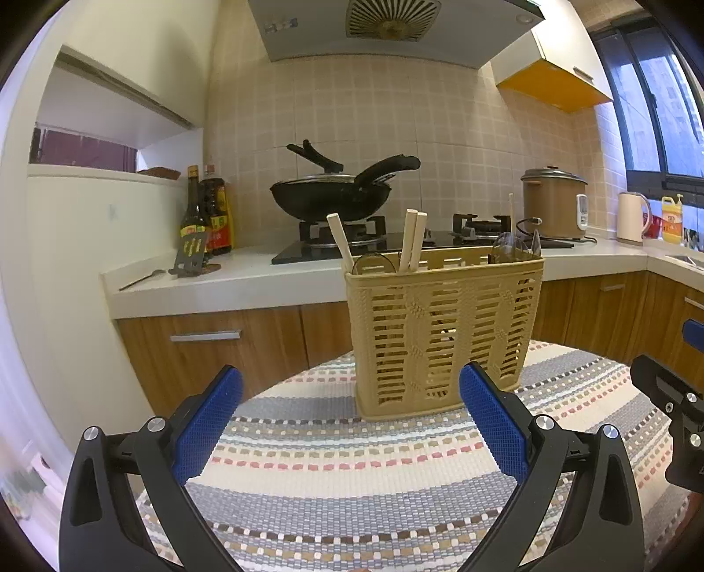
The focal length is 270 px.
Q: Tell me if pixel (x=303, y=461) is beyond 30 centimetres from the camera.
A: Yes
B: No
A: B
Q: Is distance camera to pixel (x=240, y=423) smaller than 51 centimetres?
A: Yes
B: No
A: A
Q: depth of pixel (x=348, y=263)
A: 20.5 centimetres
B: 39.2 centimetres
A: A
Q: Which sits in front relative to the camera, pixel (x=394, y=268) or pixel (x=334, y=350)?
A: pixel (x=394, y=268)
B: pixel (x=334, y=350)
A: A
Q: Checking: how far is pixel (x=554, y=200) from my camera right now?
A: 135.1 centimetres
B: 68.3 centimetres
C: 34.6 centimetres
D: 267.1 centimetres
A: B
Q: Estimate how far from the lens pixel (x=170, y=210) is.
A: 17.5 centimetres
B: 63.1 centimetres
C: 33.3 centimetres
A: B
